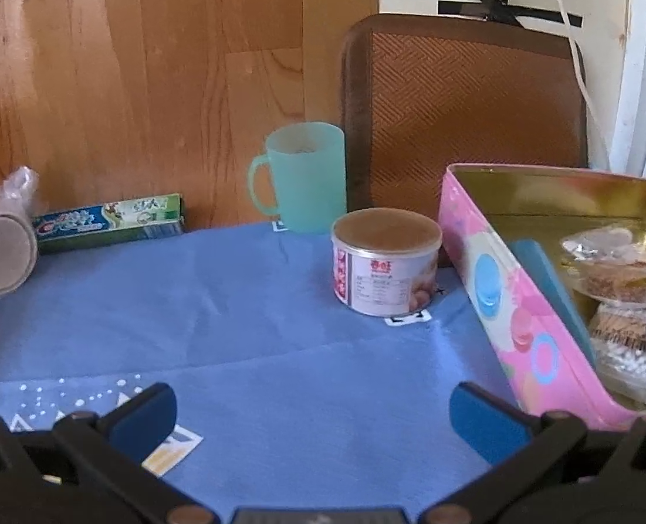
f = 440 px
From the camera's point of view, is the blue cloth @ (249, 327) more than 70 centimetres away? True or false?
false
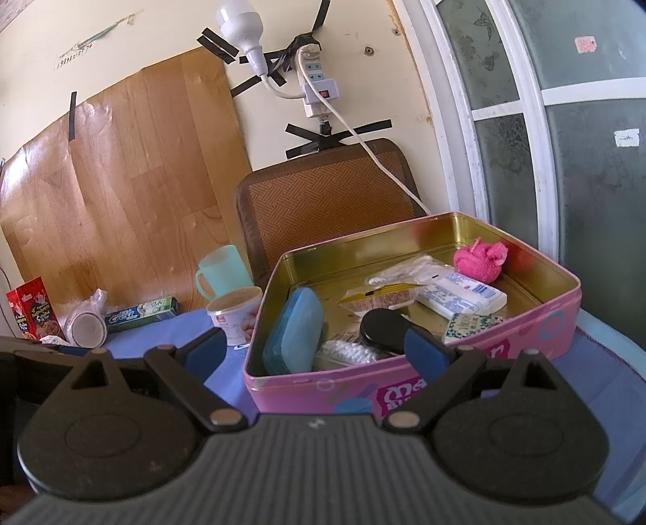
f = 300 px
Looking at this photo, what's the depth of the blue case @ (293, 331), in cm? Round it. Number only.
30
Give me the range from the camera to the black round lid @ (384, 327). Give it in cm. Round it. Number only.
27
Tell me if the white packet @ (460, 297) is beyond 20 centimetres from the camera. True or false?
true
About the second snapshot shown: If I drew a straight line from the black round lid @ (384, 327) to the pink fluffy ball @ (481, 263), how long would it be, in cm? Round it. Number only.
17
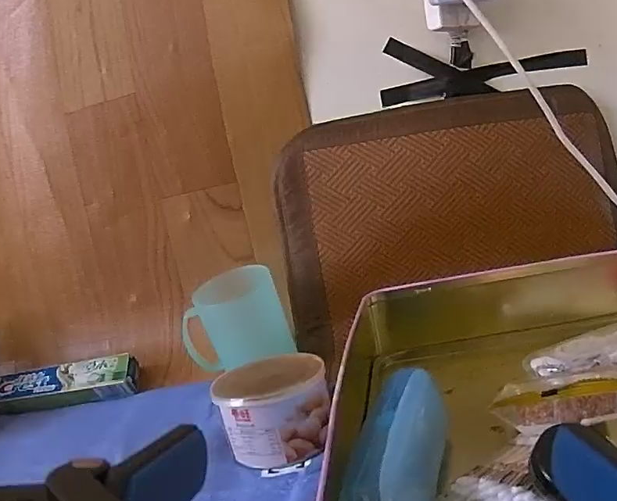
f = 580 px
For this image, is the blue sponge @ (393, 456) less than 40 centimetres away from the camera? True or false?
true
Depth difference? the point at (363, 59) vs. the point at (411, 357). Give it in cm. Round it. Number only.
10
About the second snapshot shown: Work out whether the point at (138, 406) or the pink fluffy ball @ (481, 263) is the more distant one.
pink fluffy ball @ (481, 263)
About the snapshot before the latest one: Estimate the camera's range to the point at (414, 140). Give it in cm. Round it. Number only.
62
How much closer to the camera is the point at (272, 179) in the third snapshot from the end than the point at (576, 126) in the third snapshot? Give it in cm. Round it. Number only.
13
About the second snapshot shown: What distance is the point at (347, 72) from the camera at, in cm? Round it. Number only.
57
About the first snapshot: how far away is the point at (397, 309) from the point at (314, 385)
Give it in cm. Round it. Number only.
9
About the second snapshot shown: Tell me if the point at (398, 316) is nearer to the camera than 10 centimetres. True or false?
false
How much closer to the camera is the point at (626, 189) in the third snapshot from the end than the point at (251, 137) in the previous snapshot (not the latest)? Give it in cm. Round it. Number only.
15
